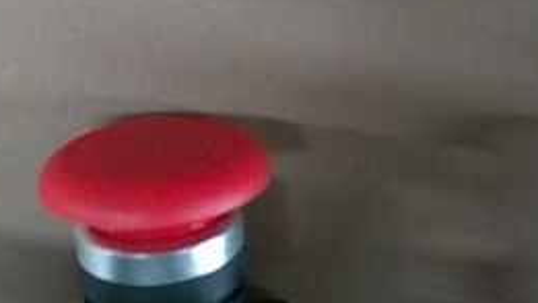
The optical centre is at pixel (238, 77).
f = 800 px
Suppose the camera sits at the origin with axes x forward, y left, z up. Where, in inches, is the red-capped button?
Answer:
(5.0, 0.6, -0.7)
